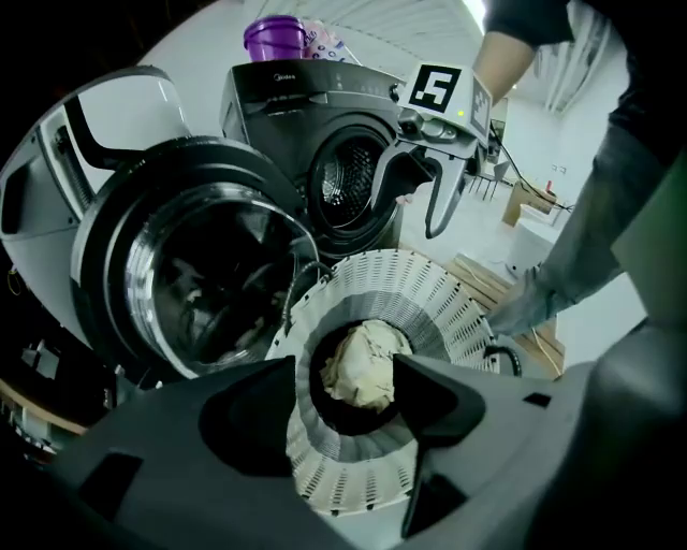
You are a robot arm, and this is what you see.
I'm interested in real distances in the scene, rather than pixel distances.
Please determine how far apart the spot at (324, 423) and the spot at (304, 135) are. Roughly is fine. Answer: roughly 72 cm
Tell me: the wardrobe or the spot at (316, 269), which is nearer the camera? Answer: wardrobe not visible
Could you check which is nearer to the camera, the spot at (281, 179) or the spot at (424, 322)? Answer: the spot at (281, 179)
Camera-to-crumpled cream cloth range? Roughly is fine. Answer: roughly 41 cm
